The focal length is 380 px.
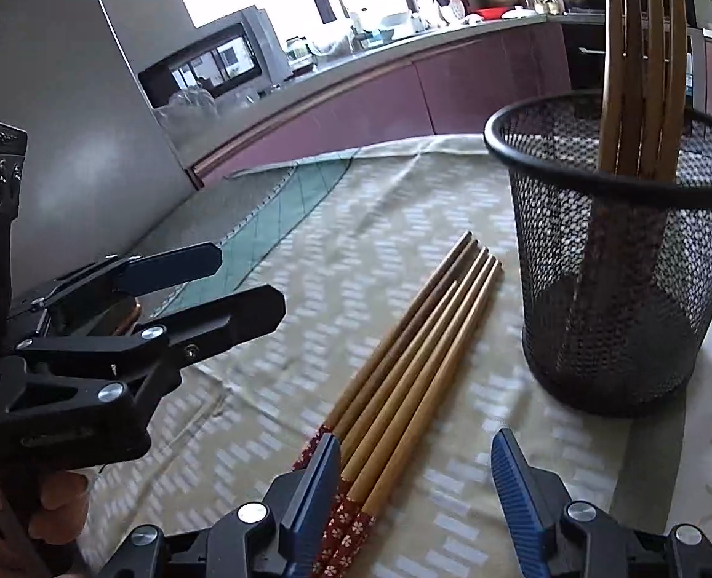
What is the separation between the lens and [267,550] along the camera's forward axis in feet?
0.205

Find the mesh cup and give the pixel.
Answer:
(626,268)

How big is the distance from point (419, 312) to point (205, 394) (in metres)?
0.137

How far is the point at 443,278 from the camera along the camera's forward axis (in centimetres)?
20.1

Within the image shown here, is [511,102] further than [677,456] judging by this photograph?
Yes

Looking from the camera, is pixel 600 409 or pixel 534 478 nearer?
pixel 534 478

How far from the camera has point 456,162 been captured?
0.299m

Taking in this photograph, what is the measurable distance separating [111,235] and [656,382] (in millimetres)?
621

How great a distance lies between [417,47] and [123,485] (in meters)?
1.209

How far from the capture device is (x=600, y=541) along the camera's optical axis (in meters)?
0.050

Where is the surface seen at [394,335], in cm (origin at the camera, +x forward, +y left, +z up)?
(18.0, -1.8, -2.2)

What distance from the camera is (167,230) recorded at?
1.549 feet

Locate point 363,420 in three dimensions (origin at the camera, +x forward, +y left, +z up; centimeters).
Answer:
(15.1, -0.2, -5.4)

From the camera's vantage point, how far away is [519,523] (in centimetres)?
7.3

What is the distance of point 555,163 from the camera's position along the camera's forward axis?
0.074 meters

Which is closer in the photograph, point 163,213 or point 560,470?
point 560,470

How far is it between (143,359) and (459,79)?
137.7 centimetres

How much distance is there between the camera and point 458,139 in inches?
12.43
